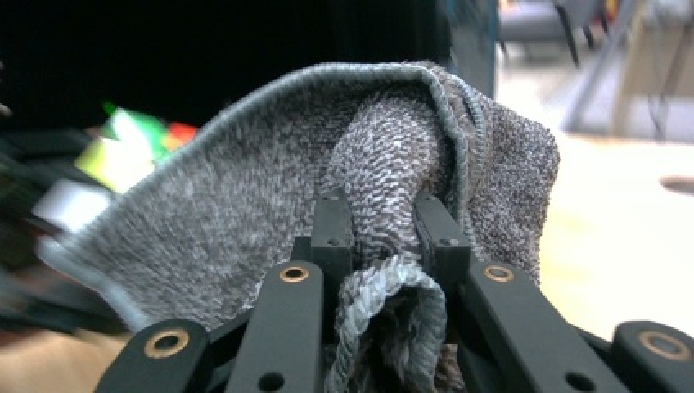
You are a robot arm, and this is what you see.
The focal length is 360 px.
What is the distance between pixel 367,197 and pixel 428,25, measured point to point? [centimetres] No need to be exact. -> ~140 centimeters.
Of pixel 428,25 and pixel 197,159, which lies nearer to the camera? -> Pixel 197,159.
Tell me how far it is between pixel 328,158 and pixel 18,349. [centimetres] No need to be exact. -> ~36 centimeters.
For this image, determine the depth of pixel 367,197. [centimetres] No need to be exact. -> ~9 centimeters.
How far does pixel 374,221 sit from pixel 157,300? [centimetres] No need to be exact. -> ~11 centimeters.
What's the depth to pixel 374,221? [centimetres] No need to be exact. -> ~9 centimeters.
